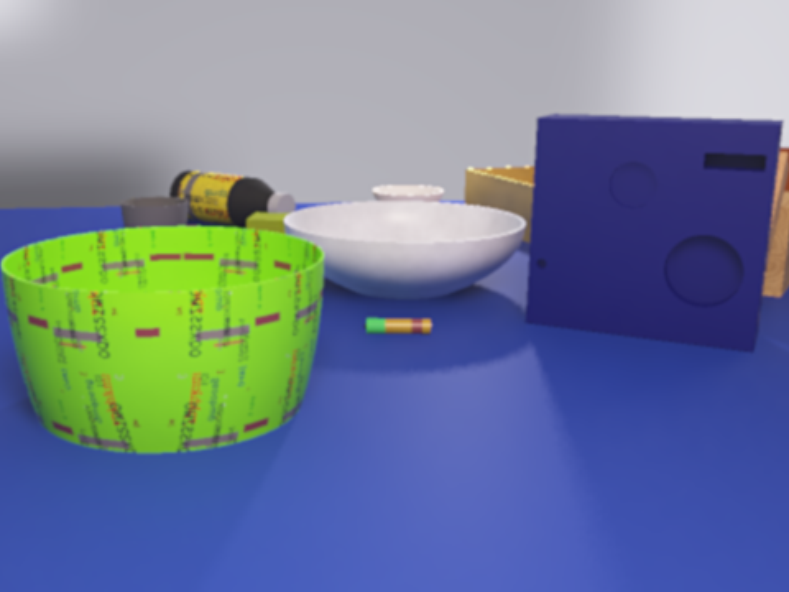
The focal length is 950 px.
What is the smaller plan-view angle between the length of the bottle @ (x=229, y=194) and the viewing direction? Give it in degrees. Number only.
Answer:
55
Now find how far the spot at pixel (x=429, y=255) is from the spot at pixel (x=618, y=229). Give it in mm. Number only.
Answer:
131
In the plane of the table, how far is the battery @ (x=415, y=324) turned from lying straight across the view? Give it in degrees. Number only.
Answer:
3
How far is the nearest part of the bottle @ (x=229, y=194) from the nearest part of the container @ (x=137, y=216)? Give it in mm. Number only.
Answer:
30
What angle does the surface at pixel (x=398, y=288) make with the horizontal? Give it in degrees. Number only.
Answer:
33
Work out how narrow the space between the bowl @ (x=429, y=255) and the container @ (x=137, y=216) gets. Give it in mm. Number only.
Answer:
203
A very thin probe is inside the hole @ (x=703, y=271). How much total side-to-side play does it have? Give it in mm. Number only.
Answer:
48
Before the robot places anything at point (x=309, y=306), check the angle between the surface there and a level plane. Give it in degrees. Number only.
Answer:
85
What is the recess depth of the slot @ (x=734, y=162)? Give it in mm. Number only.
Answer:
17
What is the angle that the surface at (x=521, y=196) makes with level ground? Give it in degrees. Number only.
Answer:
90
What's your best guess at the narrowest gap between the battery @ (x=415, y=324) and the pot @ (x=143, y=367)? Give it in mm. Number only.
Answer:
92
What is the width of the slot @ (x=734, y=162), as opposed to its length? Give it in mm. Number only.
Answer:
10
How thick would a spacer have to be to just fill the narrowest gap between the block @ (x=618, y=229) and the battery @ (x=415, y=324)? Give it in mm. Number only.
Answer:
75
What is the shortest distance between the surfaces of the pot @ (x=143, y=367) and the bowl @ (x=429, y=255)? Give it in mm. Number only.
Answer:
126
